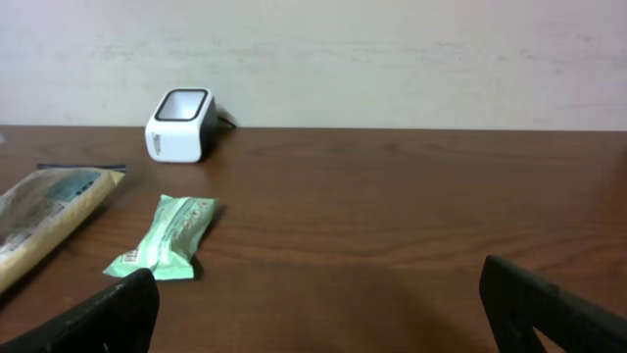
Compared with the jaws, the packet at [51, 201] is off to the left.
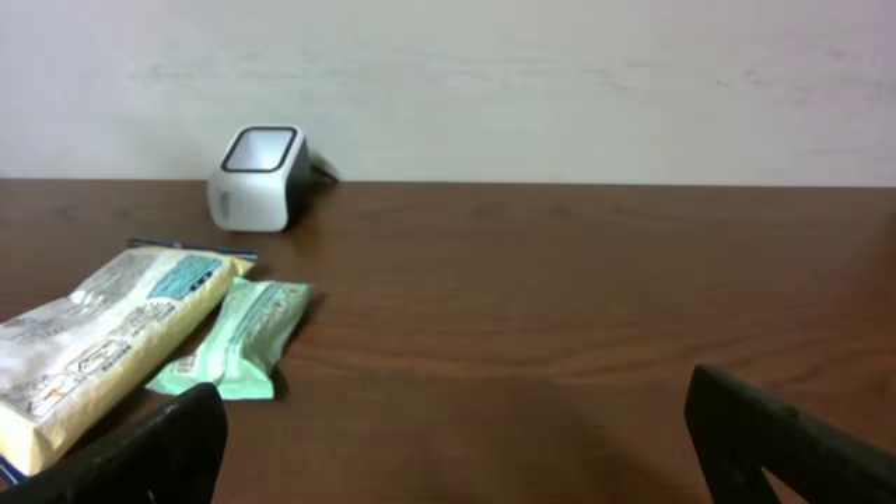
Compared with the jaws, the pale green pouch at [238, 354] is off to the left.
